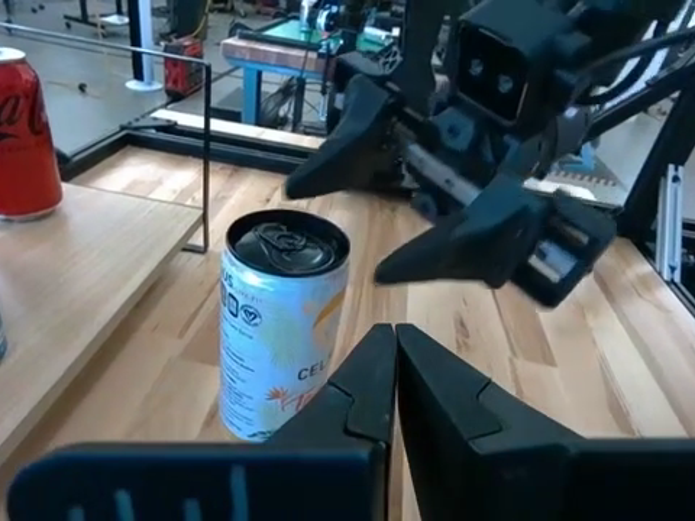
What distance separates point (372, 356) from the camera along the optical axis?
8.5cm

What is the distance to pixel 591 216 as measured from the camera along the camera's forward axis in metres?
0.21

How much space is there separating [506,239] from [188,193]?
0.45 m

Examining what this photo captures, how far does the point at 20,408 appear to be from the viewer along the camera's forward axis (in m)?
0.24

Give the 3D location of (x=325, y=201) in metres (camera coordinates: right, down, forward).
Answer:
(-0.029, -0.076, 0.610)

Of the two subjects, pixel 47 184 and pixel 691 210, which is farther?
pixel 691 210

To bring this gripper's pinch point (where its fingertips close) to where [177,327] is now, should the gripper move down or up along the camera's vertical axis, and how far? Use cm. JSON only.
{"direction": "down", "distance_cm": 3.3}

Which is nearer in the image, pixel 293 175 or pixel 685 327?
pixel 293 175

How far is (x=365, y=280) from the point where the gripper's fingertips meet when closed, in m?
0.36

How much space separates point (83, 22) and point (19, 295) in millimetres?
5323

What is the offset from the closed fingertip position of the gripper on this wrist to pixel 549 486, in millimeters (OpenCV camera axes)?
(6, -1, -70)

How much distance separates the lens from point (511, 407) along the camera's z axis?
6.6cm

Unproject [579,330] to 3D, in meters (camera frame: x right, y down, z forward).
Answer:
(0.225, 0.068, 0.448)

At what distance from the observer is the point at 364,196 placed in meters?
0.64

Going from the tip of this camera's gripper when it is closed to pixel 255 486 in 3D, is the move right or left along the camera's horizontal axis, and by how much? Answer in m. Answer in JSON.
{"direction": "left", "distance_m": 0.018}

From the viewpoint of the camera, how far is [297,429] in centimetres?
6.1

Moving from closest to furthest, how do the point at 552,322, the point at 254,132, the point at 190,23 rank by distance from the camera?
the point at 552,322
the point at 254,132
the point at 190,23

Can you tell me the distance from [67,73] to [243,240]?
4655mm

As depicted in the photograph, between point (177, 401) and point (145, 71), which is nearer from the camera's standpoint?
point (177, 401)

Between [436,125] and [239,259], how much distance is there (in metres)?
0.13

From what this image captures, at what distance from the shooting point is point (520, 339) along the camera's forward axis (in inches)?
16.66

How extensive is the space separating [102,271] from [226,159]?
0.36m

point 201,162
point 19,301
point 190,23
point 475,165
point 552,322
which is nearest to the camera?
point 475,165

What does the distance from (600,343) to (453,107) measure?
0.30m

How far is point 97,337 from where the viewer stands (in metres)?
0.30

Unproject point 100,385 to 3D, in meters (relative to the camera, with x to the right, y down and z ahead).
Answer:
(-0.165, 0.084, 0.313)

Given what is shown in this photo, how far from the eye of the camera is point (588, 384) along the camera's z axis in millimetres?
384
